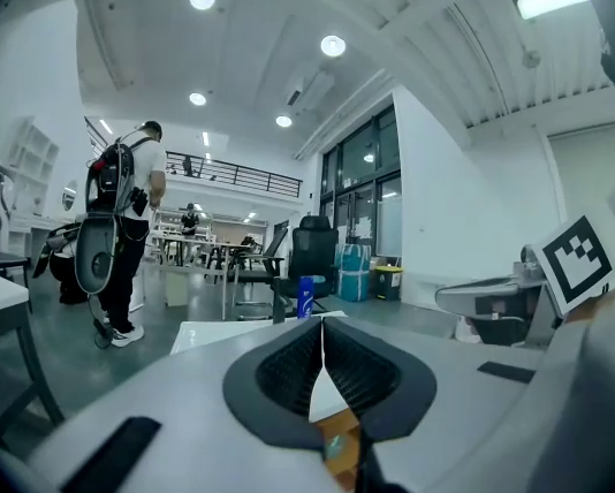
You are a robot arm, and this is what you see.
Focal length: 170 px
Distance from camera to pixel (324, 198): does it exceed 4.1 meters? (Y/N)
Y

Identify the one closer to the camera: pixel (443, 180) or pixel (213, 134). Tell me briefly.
Pixel (443, 180) is in front.

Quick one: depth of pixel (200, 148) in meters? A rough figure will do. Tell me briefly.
Roughly 4.7 meters.

